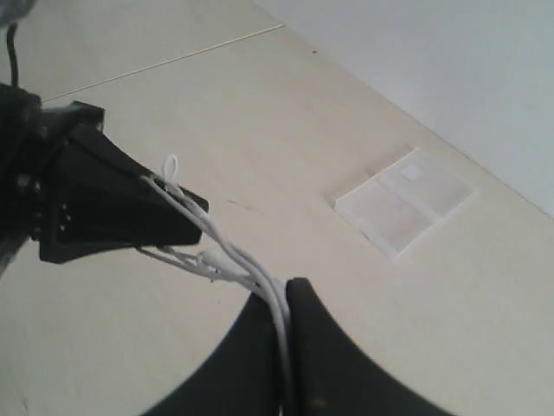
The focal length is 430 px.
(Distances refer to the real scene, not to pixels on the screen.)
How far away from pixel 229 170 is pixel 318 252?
0.191 m

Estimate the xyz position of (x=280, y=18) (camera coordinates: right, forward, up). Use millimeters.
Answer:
(11, 932, 375)

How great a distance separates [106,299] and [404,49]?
1.885ft

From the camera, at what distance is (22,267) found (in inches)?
20.63

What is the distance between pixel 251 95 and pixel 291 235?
310mm

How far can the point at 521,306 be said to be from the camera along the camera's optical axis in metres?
0.518

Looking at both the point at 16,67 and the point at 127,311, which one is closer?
the point at 127,311

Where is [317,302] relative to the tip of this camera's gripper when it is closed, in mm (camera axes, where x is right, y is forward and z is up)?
(8, -21, 8)

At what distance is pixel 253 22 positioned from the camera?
0.935 metres

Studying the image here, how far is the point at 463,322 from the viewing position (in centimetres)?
50.2

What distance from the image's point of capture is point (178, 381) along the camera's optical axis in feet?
1.462

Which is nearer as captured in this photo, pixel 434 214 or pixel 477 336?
pixel 477 336

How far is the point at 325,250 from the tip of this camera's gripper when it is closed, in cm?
44.4

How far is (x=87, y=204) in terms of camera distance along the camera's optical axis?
0.212 metres

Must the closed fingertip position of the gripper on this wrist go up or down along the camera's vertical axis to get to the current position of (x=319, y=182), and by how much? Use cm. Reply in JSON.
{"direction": "up", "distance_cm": 4.7}

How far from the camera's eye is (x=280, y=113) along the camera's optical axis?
738 millimetres

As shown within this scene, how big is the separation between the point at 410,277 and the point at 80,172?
0.437 meters

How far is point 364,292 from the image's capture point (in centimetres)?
52.1

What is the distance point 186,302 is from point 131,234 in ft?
0.990

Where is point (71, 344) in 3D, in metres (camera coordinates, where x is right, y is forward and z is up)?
(-0.221, 0.466, -0.166)

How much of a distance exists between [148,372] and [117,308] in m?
0.086

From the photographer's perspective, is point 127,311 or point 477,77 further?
point 477,77

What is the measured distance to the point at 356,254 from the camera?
556 millimetres

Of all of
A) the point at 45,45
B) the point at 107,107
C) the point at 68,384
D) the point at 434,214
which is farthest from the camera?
the point at 45,45

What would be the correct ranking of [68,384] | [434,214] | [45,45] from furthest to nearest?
[45,45] → [434,214] → [68,384]

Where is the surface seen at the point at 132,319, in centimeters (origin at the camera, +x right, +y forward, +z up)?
(-16.3, 48.7, -14.5)

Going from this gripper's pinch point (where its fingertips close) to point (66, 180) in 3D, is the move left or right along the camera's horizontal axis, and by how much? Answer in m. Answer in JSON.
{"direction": "left", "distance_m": 0.102}
